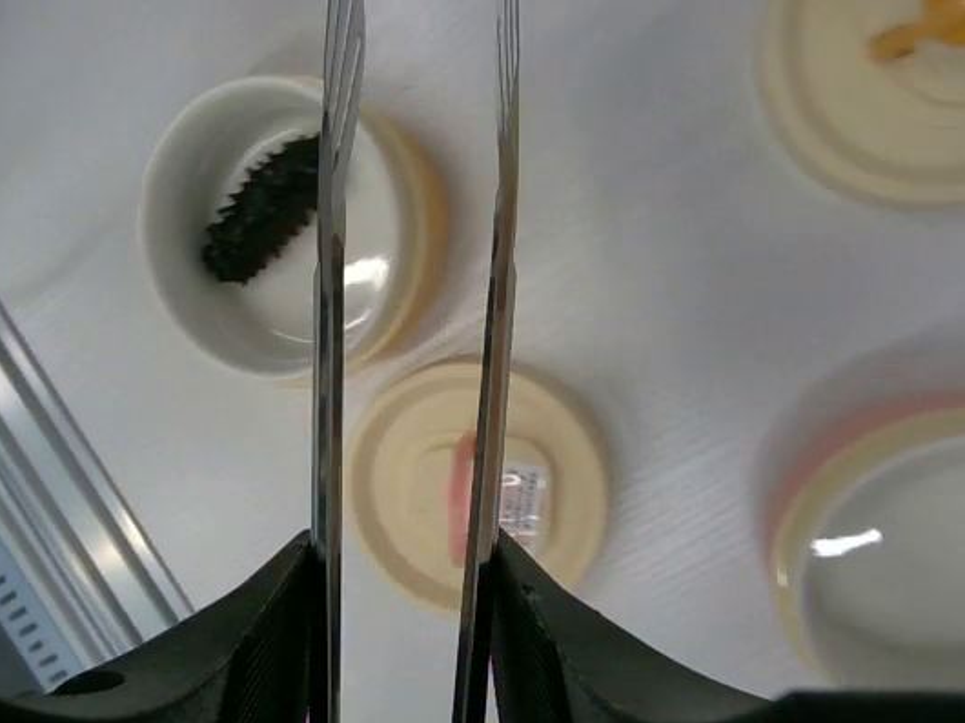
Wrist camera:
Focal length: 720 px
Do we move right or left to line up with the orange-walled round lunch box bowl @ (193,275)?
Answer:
Left.
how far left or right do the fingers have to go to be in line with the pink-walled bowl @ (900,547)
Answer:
Right 185 mm.
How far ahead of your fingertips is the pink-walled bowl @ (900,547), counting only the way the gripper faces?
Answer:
Approx. 60 mm.
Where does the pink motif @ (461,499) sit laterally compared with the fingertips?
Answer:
Right 22 mm.
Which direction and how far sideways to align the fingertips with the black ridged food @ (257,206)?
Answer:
Left 60 mm.
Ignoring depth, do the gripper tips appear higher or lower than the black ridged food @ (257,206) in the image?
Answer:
Lower.
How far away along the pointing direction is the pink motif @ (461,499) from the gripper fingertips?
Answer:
Approx. 95 mm.
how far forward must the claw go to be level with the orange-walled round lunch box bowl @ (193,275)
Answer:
Approx. 164 mm.
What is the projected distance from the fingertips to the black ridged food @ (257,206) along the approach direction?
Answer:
Approx. 173 mm.
